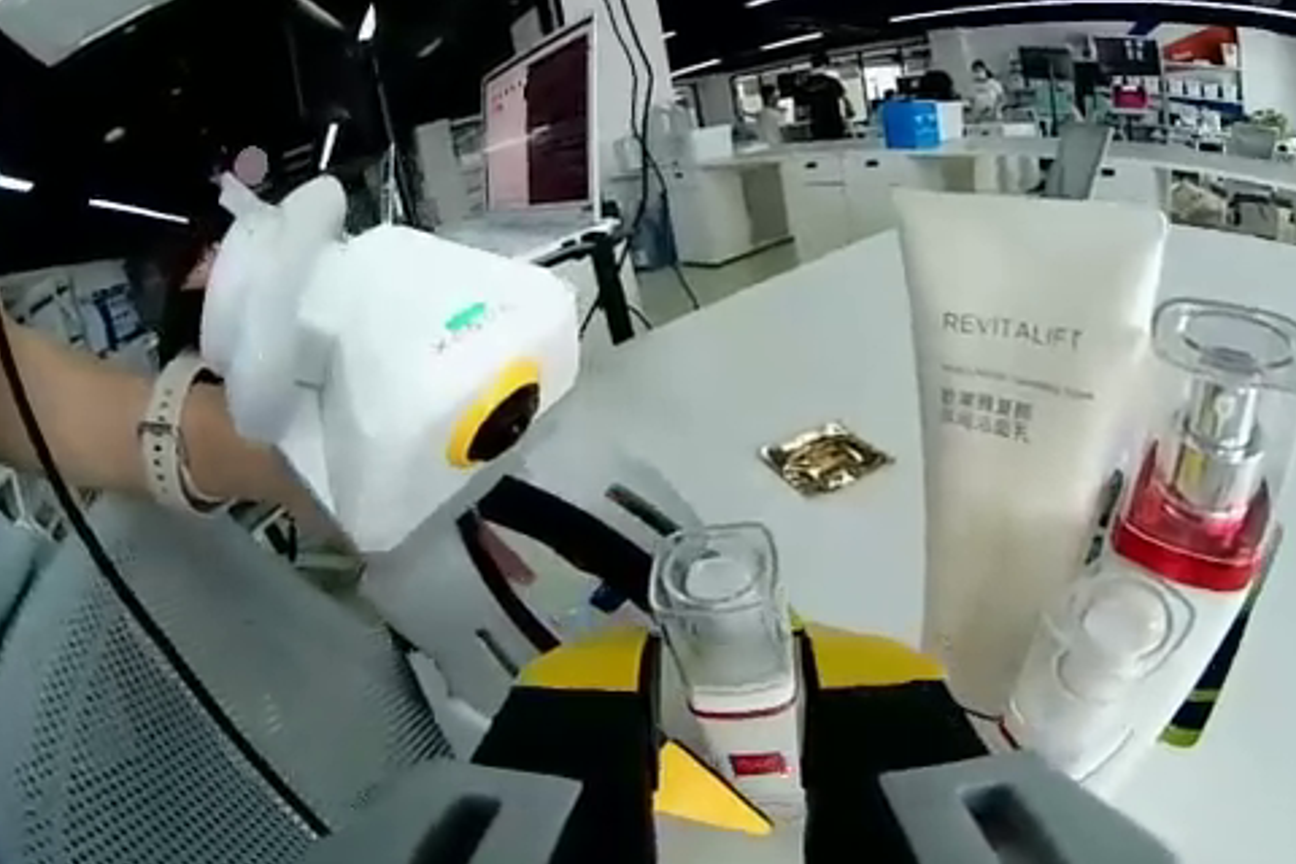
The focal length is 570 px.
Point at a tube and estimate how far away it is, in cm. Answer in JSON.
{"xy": [1035, 290], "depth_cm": 10.2}
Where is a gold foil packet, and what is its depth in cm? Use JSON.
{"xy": [824, 457], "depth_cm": 36.1}
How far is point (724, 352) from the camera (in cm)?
55.6
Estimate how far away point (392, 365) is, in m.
0.090
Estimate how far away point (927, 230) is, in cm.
11.5
